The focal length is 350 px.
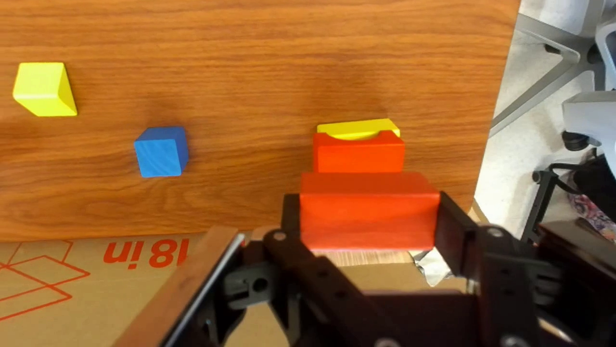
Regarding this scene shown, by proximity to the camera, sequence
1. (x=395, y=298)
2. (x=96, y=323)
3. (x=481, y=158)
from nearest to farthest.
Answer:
(x=395, y=298)
(x=96, y=323)
(x=481, y=158)

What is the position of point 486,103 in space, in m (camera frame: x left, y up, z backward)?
(-0.150, 0.059, -0.297)

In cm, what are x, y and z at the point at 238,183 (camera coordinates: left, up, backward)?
(6.0, -0.9, -30.9)

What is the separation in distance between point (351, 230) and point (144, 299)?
22.7cm

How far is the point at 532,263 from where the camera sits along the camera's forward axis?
114mm

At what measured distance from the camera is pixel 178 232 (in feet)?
1.072

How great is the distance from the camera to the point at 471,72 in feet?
0.932

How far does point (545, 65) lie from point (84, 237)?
125.8cm

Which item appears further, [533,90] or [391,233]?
[533,90]

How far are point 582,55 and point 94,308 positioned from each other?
1.142 metres

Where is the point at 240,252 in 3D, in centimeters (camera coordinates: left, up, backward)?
(2.2, -2.7, -12.0)

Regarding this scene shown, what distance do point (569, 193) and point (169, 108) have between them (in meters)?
1.431

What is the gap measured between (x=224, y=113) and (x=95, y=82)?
95 mm

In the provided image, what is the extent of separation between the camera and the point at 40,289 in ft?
0.997

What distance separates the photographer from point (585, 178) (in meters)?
1.193

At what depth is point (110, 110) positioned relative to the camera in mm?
271

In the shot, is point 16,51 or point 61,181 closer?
point 16,51

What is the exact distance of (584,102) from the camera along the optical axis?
58.6cm

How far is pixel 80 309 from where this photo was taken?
291mm

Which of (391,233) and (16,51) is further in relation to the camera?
(16,51)

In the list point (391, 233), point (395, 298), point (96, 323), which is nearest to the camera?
point (395, 298)

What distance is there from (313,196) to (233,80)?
15.2cm

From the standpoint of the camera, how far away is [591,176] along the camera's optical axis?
1.186 meters
